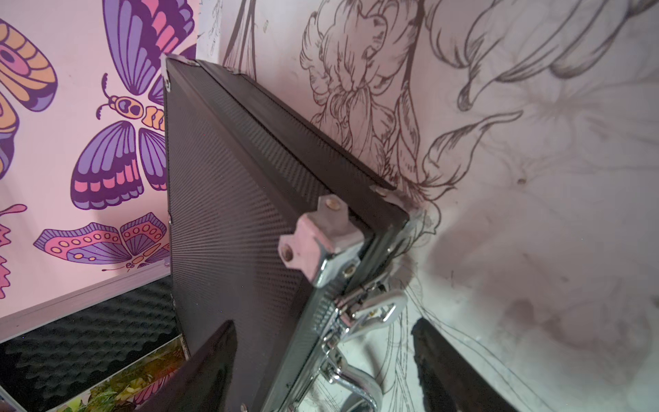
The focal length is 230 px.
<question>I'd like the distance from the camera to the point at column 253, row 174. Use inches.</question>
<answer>I'd estimate 3.8in.</answer>
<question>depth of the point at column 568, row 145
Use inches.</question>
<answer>Looks like 2.8in.</answer>
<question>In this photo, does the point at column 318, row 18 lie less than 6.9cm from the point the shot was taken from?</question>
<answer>No.</answer>
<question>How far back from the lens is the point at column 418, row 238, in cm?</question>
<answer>Looks like 11.2cm.</answer>
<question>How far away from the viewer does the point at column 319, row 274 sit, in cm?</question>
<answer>About 7.3cm from the camera.</answer>
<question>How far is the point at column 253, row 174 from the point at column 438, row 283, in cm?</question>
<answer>9.6cm or so.</answer>
